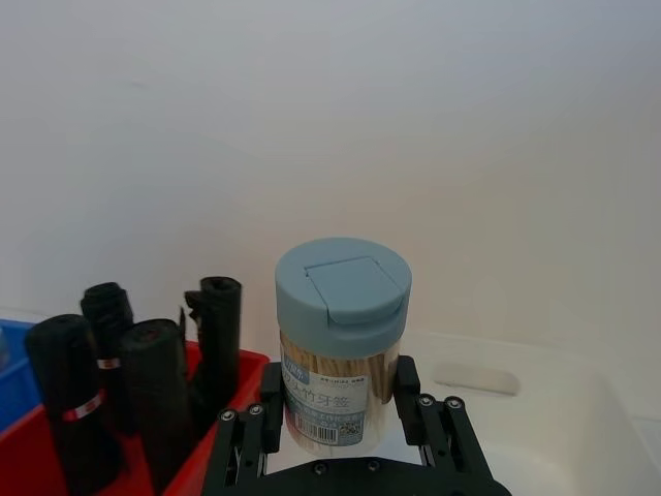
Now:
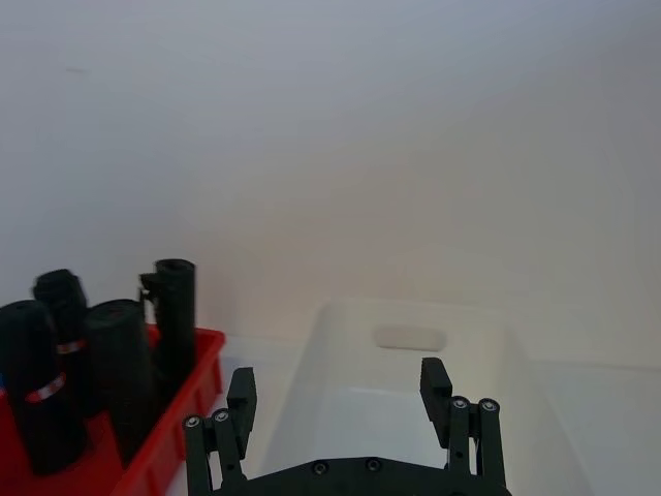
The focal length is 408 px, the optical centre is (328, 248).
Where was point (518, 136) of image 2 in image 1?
[613, 149]
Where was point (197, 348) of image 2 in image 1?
[240, 372]
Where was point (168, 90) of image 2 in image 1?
[224, 103]
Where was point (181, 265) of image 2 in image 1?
[226, 284]
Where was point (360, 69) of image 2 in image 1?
[426, 76]
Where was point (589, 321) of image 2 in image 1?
out of view
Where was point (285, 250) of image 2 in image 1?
hidden
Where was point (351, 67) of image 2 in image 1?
[416, 74]
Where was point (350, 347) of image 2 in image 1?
hidden
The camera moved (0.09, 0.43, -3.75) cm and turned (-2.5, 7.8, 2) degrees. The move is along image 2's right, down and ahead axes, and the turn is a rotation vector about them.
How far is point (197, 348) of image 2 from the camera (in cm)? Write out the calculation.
In image 1: (240, 372)
Lens distortion: small
With the camera's turn undone = (240, 372) rotated by (2.5, -7.8, -2) degrees = (186, 361)
Disparity in y = 361 - 348 = 13 px
Pixels from centre = 361 - 248 = 113 px
Depth = (focal length * move down - pixels from centre * move ahead) / disparity = (408 * 0.43 - 113 * (-3.75)) / 13 = (175.44 - (-423.75)) / 13 = 599.19 / 13 = 46.1 cm
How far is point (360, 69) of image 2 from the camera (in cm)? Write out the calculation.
In image 1: (426, 76)
Lens distortion: small
With the camera's turn undone = (426, 76) rotated by (2.5, -7.8, -2) degrees = (364, 56)
Disparity in y = 56 - 69 = -13 px
Pixels from centre = 56 - 248 = -192 px
Depth = (focal length * move down - pixels from centre * move ahead) / disparity = (408 * 0.43 - (-192) * (-3.75)) / (-13) = (175.44 - 720) / (-13) = -544.56 / (-13) = 41.9 cm
